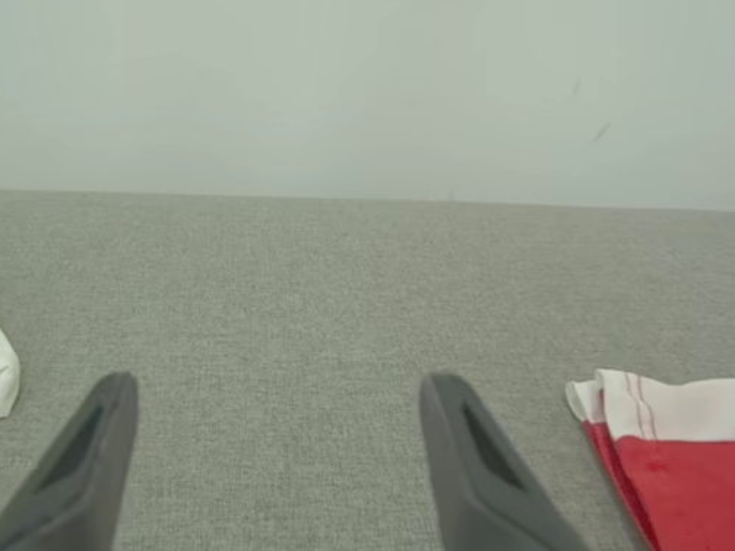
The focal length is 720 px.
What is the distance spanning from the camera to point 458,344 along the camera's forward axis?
0.308 meters

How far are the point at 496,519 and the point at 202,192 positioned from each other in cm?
55.0

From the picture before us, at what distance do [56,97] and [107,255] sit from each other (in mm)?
263

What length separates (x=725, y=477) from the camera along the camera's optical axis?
252 mm

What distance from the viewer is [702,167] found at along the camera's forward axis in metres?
0.660

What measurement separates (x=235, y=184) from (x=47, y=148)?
157 millimetres

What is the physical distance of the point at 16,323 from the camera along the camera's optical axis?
0.286m

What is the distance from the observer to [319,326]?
30.6cm

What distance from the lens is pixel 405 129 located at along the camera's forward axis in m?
0.603

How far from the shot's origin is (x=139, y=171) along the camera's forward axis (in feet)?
1.912

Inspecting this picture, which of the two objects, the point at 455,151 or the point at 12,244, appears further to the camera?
the point at 455,151

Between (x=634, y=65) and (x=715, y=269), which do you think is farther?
(x=634, y=65)

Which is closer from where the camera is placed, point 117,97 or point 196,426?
point 196,426

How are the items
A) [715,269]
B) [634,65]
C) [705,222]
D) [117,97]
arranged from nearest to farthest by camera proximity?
[715,269], [705,222], [117,97], [634,65]

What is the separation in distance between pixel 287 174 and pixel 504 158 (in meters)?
0.183

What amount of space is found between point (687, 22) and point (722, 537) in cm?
47.5

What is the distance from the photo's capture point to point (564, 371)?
30.0 centimetres

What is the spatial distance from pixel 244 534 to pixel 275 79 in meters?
0.423

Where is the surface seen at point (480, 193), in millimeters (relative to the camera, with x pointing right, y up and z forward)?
(94, 70, 641)

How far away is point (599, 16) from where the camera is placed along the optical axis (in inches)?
22.89

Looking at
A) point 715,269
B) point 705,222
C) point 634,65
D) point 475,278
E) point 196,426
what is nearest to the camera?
point 196,426

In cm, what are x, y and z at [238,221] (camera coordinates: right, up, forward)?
(-7.3, 3.0, 40.0)

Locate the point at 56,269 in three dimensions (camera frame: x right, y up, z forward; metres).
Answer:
(-0.150, 0.003, 0.328)
